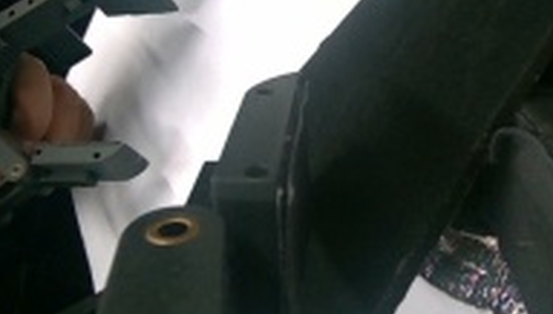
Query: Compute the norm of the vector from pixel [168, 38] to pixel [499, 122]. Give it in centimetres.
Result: roughly 27.9 cm
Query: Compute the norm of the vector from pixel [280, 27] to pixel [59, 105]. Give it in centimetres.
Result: roughly 14.9 cm
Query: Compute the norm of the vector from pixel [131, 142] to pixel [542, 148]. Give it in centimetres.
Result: roughly 28.7 cm
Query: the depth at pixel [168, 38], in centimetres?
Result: The camera is 33.8 cm from pixel [168, 38].
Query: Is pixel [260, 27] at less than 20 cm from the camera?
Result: no
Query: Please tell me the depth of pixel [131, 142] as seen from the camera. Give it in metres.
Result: Depth: 0.335 m.
